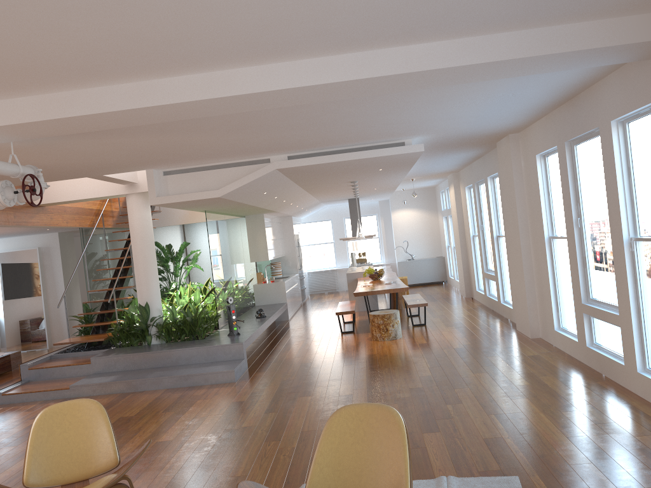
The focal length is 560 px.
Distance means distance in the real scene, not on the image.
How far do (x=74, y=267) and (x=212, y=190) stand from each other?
6.48m

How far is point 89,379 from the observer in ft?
23.7

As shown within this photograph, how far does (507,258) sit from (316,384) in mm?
4269

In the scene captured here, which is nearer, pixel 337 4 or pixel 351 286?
pixel 337 4

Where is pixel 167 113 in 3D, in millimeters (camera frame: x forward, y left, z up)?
(3990, 1118, 925)

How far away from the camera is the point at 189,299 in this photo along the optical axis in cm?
920

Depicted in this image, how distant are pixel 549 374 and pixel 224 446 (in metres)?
3.28

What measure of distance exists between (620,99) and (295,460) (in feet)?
12.5

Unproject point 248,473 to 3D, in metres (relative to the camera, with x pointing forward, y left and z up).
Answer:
(4.05, 0.56, -1.65)

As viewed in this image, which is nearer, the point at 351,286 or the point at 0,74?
the point at 0,74

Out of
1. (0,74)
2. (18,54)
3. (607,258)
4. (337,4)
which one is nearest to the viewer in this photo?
(337,4)

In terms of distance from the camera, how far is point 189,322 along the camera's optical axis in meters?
8.01

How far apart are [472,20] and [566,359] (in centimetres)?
427

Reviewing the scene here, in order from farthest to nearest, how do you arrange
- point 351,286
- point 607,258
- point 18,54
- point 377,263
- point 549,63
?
point 377,263 > point 351,286 > point 607,258 > point 549,63 > point 18,54

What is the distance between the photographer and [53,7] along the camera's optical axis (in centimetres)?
255

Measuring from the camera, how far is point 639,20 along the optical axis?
139 inches

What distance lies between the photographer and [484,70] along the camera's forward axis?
3.80m

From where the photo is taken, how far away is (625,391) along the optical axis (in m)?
4.91

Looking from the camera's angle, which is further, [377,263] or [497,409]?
[377,263]

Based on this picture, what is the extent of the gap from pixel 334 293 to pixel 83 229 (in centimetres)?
788

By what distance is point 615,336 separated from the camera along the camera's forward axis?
529cm

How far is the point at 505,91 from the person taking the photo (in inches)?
192

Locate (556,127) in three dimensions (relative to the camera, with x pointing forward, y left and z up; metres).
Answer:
(6.00, -2.46, 1.24)
